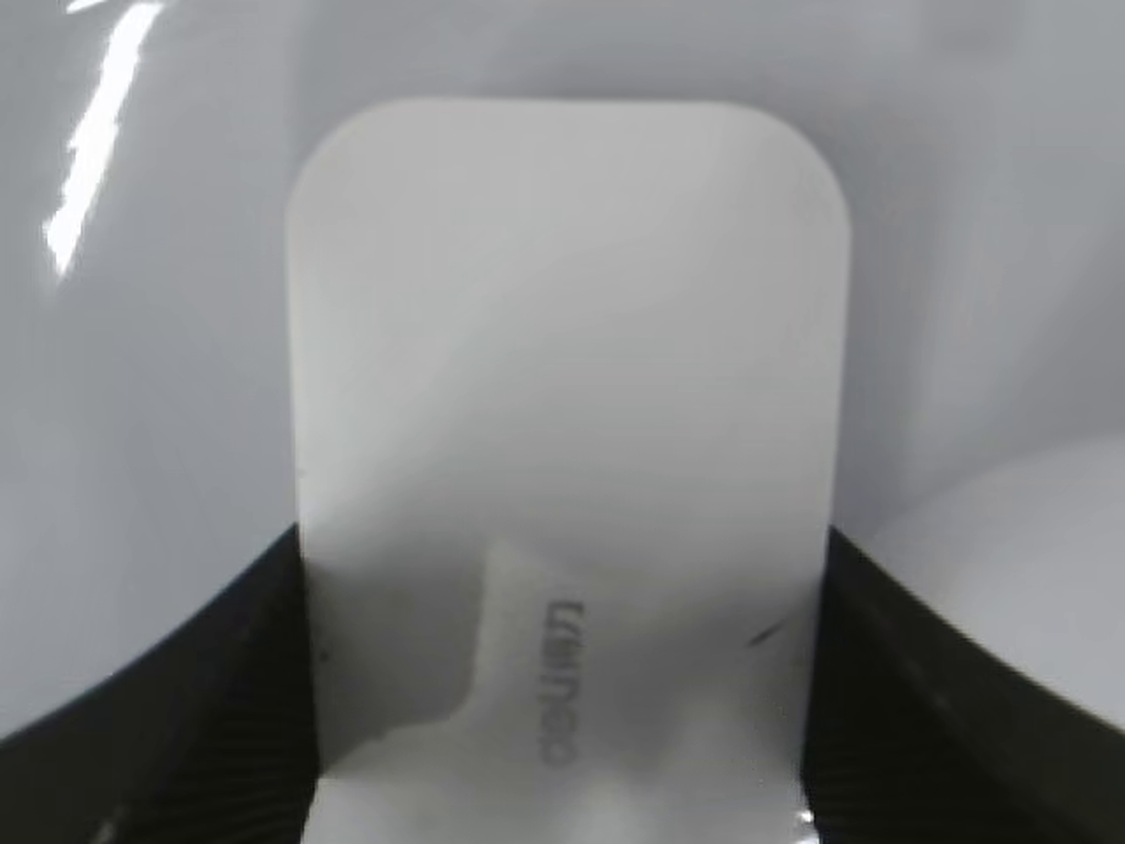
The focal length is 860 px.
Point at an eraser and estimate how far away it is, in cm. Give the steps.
Pixel: (563, 385)
Edges: (297, 471), (834, 471)
Apparent span = 834 - 297 = 537 px
Real span ~ 6.0 cm
Depth = focal length * real span / apparent span = 860 * 6.0 / 537 = 9.6 cm
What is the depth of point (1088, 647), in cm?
13.8
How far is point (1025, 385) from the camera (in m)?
0.127
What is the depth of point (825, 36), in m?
0.116
